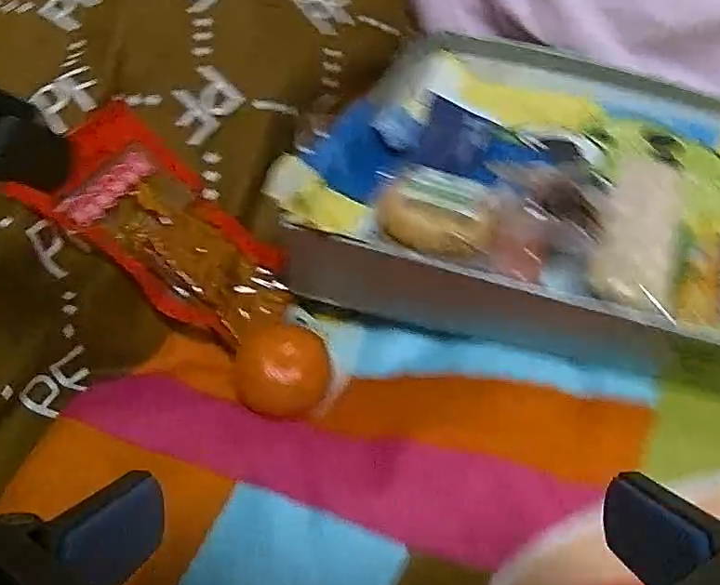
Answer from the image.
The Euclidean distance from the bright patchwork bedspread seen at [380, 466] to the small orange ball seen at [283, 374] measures 49 millimeters.
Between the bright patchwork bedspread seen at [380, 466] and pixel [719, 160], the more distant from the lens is pixel [719, 160].
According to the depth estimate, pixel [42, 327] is 242 millimeters from the camera.
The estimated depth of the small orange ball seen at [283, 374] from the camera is 247 millimeters.
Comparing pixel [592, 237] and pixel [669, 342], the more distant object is pixel [592, 237].
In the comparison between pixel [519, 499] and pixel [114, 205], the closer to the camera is pixel [519, 499].
